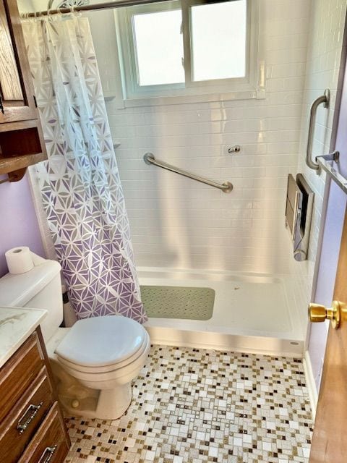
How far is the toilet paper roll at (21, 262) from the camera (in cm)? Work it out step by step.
Opposite edges: (5, 260), (33, 260)
Actual size ~ 12.6 cm
Size in pixels = 33 - 5 = 28 px
Focal length ~ 320 px
Depth = focal length * actual size / size in pixels = 320 * 12.6 / 28 = 144.0 cm
